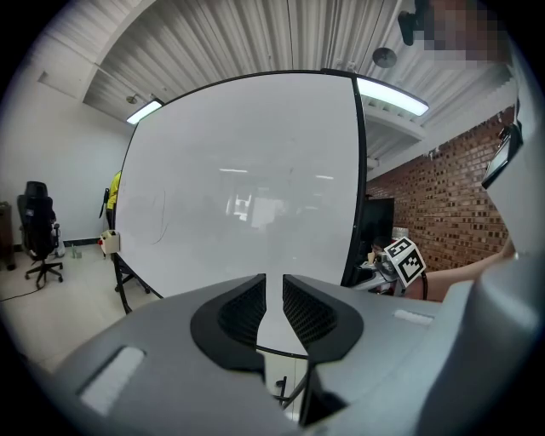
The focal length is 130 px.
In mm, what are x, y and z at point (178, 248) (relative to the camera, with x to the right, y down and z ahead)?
(-297, 106, 340)

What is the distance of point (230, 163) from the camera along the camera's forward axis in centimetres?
32.2

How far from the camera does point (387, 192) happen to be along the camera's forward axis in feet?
6.70

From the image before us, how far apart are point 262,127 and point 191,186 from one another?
26.7cm

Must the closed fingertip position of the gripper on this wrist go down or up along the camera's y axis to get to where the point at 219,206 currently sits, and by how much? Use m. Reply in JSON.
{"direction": "up", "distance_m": 0.074}

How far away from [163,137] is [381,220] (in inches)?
92.48

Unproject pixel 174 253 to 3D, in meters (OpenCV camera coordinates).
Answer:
(-0.320, 0.125, 0.342)

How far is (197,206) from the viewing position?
1.088 ft

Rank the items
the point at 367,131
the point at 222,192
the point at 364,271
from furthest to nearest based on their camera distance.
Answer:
the point at 367,131 > the point at 222,192 > the point at 364,271

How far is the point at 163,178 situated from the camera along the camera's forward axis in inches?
13.94

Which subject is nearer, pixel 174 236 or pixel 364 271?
pixel 364 271

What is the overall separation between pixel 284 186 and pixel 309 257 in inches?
7.20

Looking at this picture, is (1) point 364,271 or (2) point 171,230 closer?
(1) point 364,271

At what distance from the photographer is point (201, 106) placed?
34.2cm

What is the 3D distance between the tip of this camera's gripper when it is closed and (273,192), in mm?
225

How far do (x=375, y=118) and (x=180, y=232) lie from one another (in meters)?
2.29

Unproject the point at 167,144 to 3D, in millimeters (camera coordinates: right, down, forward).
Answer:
(-393, -260, 358)

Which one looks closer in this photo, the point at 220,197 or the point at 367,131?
the point at 220,197

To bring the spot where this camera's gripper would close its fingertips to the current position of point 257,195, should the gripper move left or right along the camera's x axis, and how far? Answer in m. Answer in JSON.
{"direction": "left", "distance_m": 0.048}

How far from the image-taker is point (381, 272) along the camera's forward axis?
0.21 meters

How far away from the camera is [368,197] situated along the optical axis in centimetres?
200.3

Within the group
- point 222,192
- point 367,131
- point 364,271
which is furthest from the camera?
point 367,131

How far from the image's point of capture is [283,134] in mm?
307

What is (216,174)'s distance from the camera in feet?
1.07

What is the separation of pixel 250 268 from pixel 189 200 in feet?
0.86

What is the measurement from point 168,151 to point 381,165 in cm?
358.9

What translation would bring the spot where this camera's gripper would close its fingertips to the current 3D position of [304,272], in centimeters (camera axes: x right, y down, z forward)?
(6.7, 8.8, 18.4)
